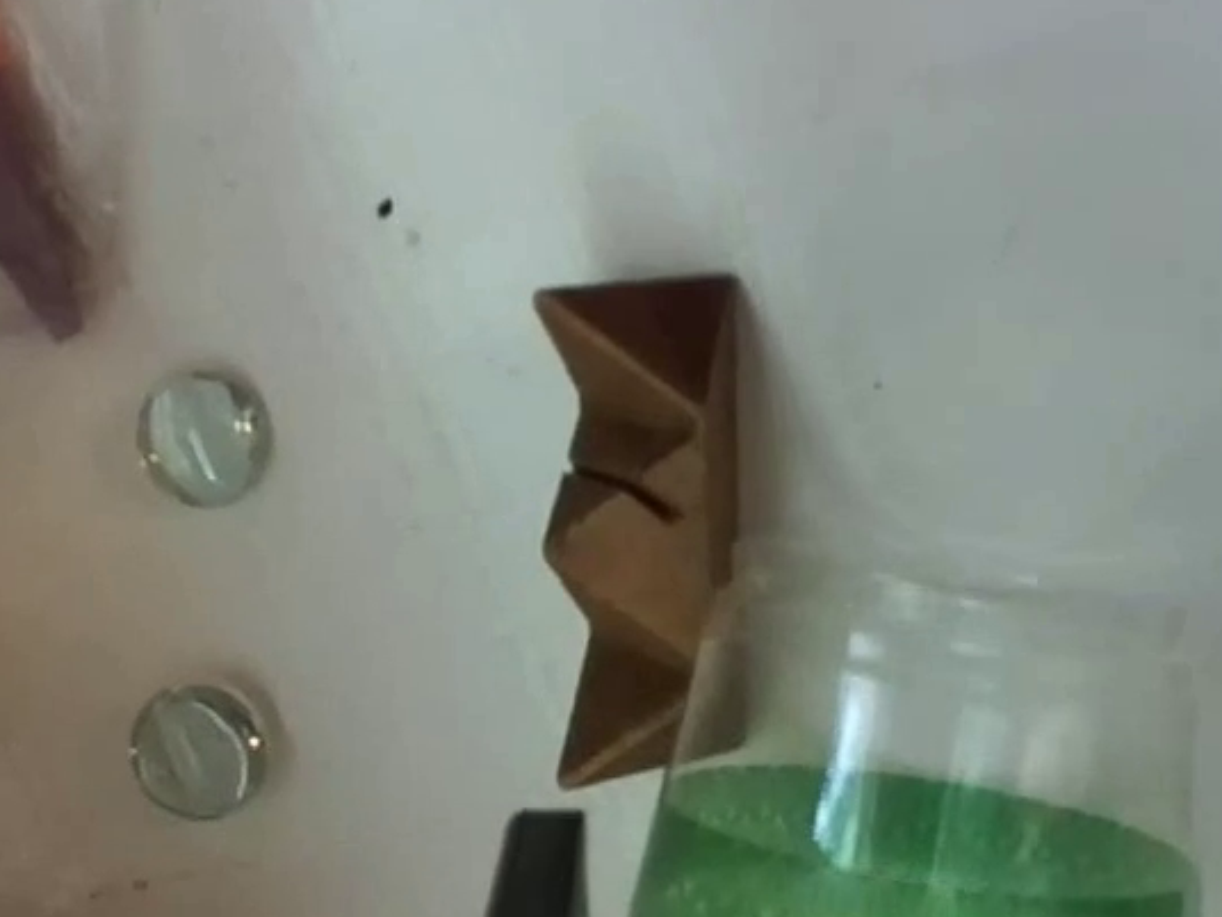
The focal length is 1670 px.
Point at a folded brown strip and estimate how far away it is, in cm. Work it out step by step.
Pixel: (655, 521)
Endpoints: (638, 282), (656, 767)
Size in the image = √((656 − 638)² + (767 − 282)²) = 485 px
Actual size ≈ 6.1 cm
Depth = focal length × actual size ÷ size in the image = 1670 × 6.1 ÷ 485 = 21.0 cm
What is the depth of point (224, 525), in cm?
23.3
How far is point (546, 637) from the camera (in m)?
0.227
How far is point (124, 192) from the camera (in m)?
0.223
